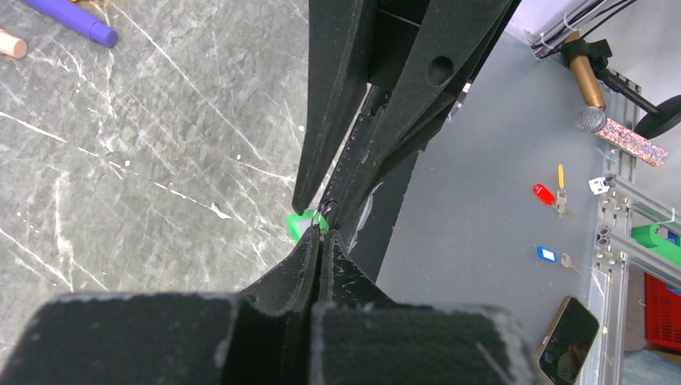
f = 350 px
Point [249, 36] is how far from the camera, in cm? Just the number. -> 55.8
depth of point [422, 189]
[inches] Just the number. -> 22.3
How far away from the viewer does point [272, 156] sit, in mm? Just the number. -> 514
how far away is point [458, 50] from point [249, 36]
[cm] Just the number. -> 53.0
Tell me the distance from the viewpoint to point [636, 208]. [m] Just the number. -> 0.706
